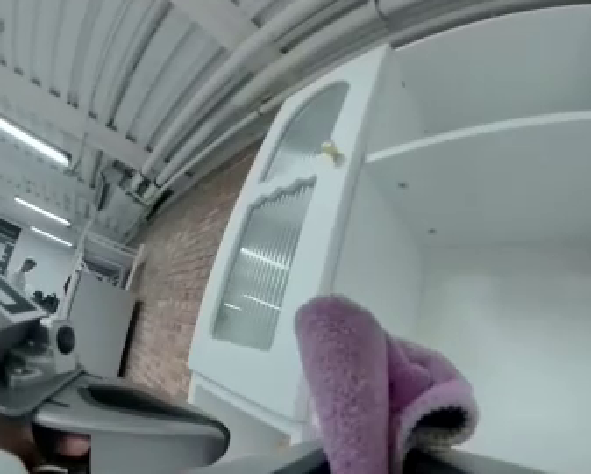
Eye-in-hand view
- please estimate depth for the point at (200, 285)
Measure in centimetres.
= 136.9
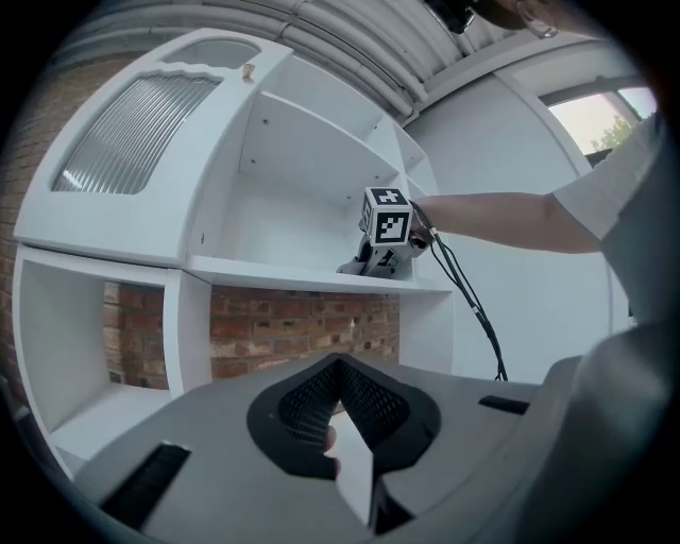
- please estimate depth for the point at (283, 357)
Measure in centimetres.
= 44.9
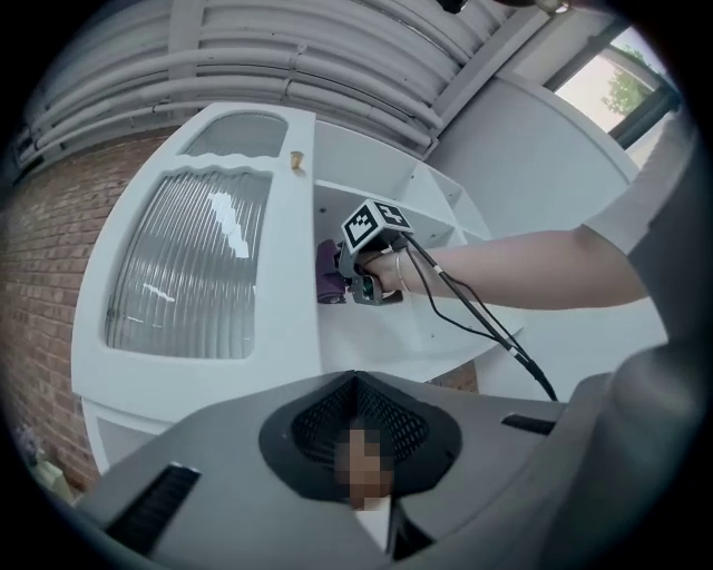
- please estimate depth for the point at (421, 277)
Measure in centimetres.
= 21.3
